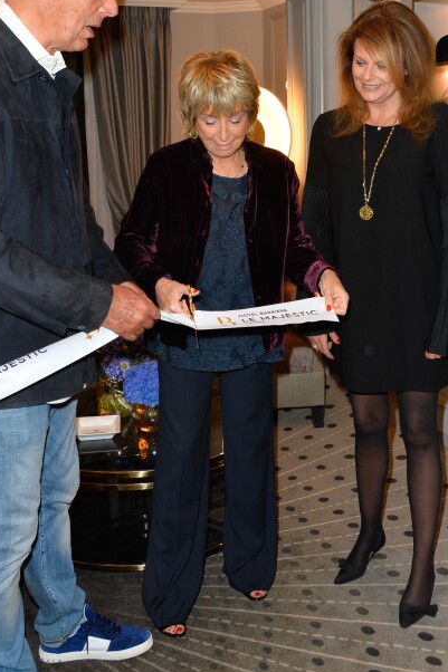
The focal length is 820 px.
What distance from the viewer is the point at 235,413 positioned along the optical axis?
2.35 meters

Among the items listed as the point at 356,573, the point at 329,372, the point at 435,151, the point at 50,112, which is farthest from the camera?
the point at 329,372

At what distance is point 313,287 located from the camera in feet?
7.39

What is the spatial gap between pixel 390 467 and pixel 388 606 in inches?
43.6

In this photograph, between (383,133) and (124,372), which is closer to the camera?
(383,133)

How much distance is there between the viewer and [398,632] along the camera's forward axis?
2438 mm

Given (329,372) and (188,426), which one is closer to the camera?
(188,426)

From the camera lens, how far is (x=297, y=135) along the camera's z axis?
517 cm

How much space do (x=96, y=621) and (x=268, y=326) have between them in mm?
986

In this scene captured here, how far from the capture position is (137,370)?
2.85 m

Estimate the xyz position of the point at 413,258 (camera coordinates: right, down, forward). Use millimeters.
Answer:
(531, -217, 2268)

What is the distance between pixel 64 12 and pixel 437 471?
1596 millimetres

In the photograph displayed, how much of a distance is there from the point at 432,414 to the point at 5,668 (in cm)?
132

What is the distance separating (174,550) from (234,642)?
1.05 ft

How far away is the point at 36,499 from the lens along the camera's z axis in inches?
74.2

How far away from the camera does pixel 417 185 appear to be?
7.32 feet

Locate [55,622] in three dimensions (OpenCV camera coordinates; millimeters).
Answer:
(-464, 788, 2276)

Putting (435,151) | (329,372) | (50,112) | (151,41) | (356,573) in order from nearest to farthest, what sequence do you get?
(50,112)
(435,151)
(356,573)
(329,372)
(151,41)

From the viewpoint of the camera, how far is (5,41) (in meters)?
1.69

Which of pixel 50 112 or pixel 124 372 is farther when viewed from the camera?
pixel 124 372

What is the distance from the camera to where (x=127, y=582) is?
2800 millimetres

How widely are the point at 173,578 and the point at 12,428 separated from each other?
867 mm

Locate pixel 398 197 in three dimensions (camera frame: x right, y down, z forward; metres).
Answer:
(0.48, -0.39, 2.24)
